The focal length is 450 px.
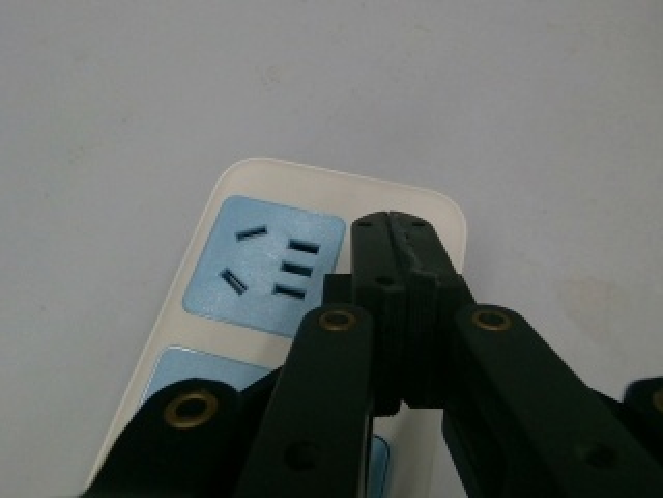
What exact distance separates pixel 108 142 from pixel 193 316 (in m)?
0.095

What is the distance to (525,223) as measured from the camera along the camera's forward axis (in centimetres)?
14.4

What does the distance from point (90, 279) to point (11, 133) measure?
7.3cm

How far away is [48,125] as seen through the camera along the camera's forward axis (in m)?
0.175

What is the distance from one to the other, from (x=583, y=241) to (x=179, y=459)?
0.444 ft

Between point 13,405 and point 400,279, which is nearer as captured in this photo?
point 400,279

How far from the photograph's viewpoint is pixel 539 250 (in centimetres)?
14.0

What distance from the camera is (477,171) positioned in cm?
15.3

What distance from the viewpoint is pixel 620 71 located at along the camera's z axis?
17.1cm

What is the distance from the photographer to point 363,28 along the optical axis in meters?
0.186

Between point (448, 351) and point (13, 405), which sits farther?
point (13, 405)

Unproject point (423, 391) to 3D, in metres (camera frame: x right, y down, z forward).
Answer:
(0.016, 0.025, 0.078)

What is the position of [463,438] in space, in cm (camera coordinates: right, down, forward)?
(2.1, 3.1, 7.1)

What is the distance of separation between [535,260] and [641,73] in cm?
9.8

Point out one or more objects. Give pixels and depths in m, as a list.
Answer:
- blue socket panel (266, 266): 0.114 m
- strip (226, 204): 0.122 m

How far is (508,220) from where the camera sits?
0.475ft

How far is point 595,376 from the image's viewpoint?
0.122 m

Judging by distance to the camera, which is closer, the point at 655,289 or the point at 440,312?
the point at 440,312
